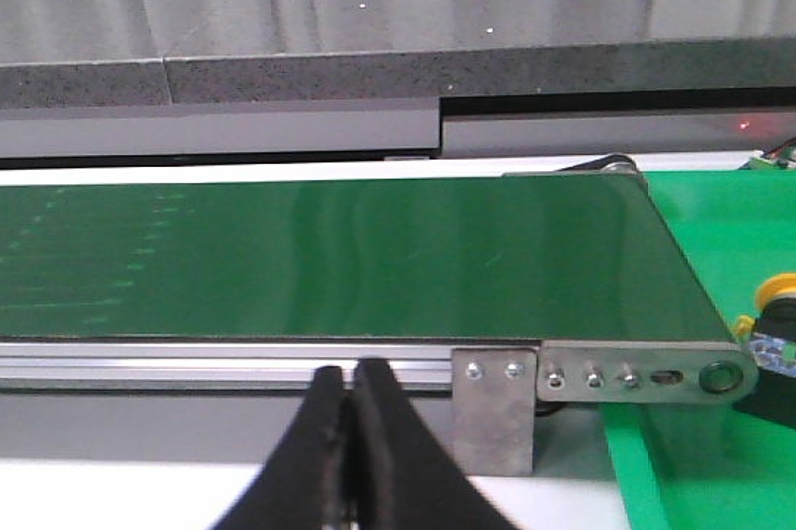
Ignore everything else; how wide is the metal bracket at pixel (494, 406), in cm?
~3.3 centimeters.
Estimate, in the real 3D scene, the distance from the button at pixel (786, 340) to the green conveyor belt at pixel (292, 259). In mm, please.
~232 millimeters.
